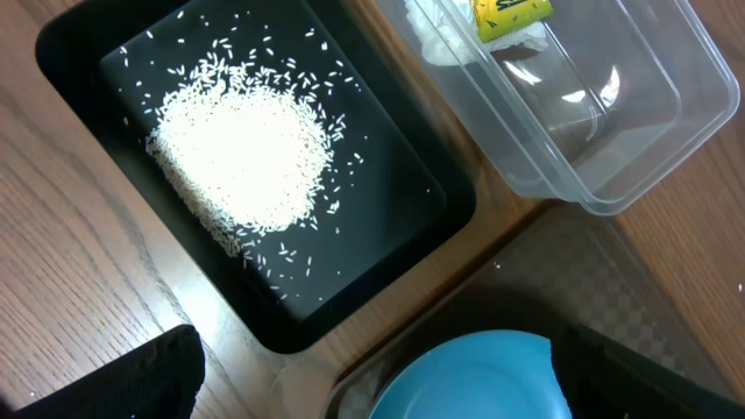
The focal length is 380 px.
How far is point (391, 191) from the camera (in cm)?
30.7
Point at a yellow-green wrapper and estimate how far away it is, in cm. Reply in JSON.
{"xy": [505, 16], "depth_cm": 27.8}
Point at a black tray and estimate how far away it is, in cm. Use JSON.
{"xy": [410, 201], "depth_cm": 30.9}
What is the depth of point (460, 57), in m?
0.240
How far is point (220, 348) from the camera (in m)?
0.288
